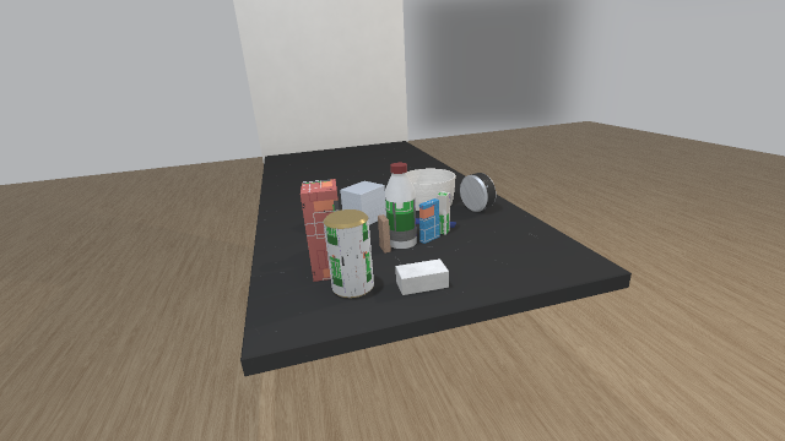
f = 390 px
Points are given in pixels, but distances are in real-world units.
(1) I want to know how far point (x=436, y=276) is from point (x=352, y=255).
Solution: 13 cm
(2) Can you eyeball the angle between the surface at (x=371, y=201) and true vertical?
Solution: 0 degrees
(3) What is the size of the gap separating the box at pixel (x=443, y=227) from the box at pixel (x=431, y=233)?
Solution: 1 cm
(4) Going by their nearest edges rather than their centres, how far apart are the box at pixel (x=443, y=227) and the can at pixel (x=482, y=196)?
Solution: 11 cm
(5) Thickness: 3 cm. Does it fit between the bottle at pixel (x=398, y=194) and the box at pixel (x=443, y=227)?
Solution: yes
